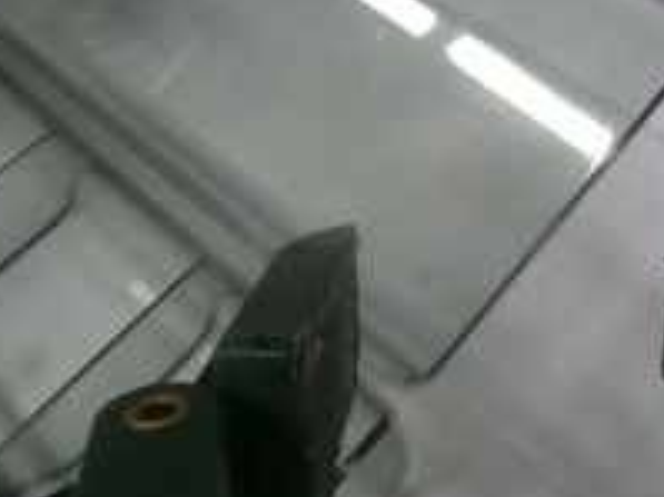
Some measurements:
farther one between the surface at (251, 145) and the surface at (198, 341) - The surface at (251, 145)
range the surface at (198, 341) to the surface at (572, 25) - 0.139 m
the surface at (562, 291)-to-surface at (168, 118) depth gap - 0.051 m
the surface at (572, 25) distance from viewpoint - 0.209 m
distance between the surface at (118, 281) and the surface at (562, 291) - 0.112 m
